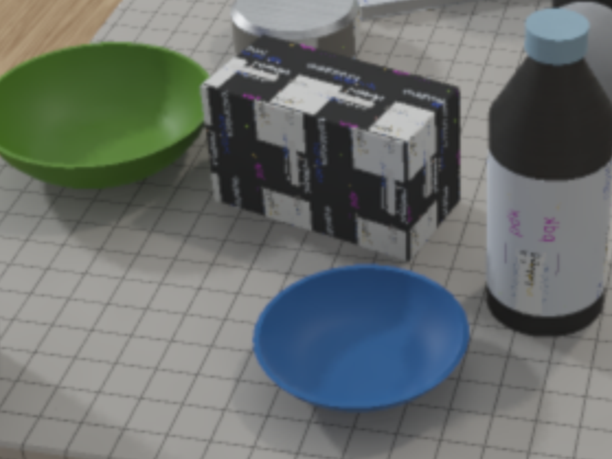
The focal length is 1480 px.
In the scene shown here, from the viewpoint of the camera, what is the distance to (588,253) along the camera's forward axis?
0.738m

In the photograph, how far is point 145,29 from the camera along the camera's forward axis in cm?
104.6

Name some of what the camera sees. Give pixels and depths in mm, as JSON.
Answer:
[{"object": "can", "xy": [299, 14], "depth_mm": 981}]

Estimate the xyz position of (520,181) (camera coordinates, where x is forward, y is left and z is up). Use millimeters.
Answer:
(712, -104, 24)

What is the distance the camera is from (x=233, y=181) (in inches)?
33.95

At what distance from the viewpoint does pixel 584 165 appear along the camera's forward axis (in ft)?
2.304

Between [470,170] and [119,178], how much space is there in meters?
0.205

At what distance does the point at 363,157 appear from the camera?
0.797m

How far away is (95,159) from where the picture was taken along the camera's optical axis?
0.916 m

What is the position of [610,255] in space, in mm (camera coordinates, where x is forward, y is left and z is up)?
(816, -170, -15)

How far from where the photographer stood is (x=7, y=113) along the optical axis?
926mm

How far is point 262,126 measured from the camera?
2.707 ft
